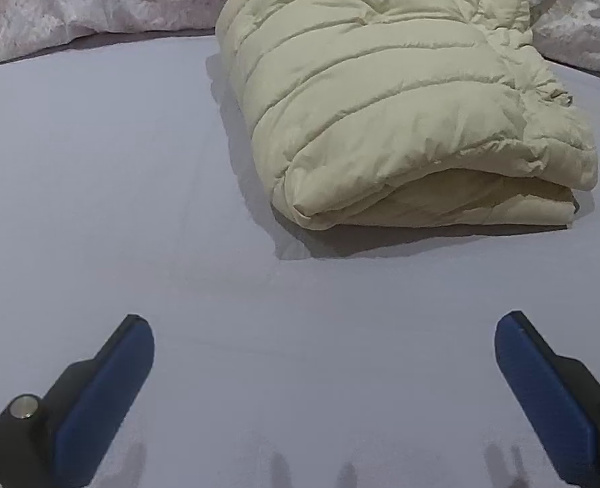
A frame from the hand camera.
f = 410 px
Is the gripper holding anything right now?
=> No, the gripper fingers are open with nothing between them.
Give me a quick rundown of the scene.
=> A pale yellow, quilted, padded item lies folded on a plain, light-coloured surface. Crumpled pale fabric or plastic shows along the far edge. Two blue-padded gripper fingers reach in from the lower left and right, open and empty.
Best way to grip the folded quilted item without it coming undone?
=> Pinch through all the folded layers together and lift slowly so it stays folded.
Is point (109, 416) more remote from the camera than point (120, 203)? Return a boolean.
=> False
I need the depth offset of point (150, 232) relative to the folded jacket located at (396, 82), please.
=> Approx. 4 cm
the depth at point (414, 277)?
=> Approx. 26 cm
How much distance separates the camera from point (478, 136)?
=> Approx. 22 cm
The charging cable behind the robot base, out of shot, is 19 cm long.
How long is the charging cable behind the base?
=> 19 cm
